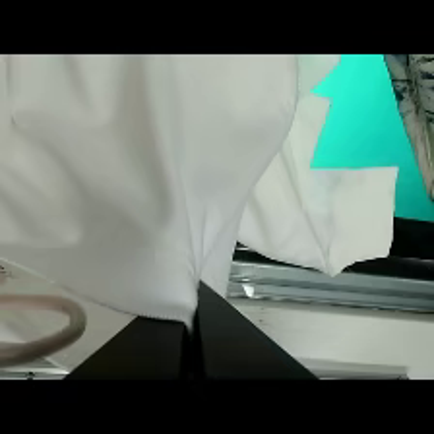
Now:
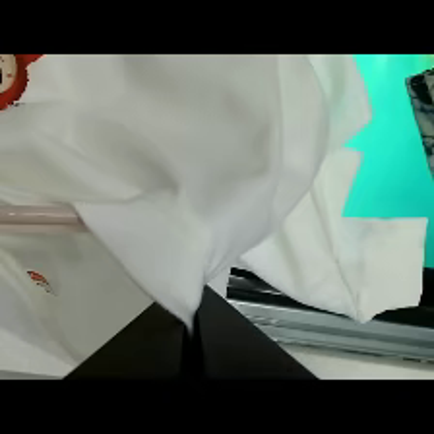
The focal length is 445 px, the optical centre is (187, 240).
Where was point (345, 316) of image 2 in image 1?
[315, 270]
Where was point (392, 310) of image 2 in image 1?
[361, 262]
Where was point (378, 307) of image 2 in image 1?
[348, 259]
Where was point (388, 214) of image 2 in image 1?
[358, 163]
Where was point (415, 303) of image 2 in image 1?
[385, 254]
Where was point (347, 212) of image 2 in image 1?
[316, 163]
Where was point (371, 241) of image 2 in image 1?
[340, 192]
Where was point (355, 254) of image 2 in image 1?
[324, 207]
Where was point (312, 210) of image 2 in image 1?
[280, 162]
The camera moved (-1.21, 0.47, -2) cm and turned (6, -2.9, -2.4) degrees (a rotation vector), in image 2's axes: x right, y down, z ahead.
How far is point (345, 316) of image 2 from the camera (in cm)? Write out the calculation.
Match in image 1: (315, 270)
Lens distortion: small
Without the rotation = (315, 270) rotated by (-6, 2.9, 2.4) degrees = (339, 324)
Parallax in y = 324 - 316 = 8 px, too small to triangulate
Estimated depth ≈ 45.2 cm
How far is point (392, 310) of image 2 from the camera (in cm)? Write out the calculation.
Match in image 1: (361, 262)
Lens distortion: small
Without the rotation = (361, 262) rotated by (-6, 2.9, 2.4) degrees = (388, 318)
Parallax in y = 318 - 310 = 8 px, too small to triangulate
Estimated depth ≈ 45.6 cm
